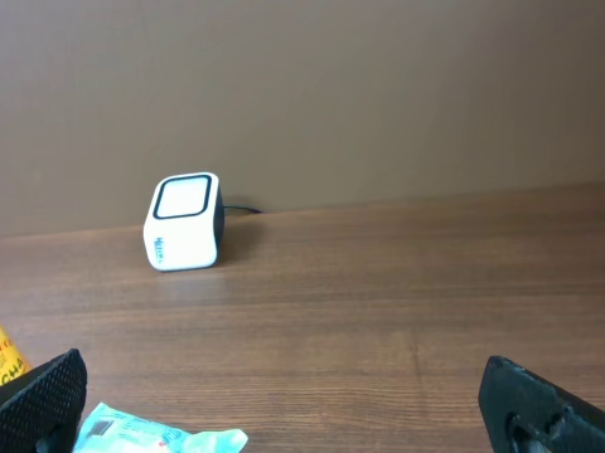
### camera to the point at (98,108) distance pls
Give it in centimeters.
58.2 cm.

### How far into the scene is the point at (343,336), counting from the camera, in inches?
14.7 in.

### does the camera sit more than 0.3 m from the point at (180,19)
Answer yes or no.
Yes.

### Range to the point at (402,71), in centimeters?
54.6 cm.

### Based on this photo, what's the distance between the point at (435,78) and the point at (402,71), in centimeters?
4.5 cm.

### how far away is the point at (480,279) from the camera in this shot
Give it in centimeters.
42.8 cm.

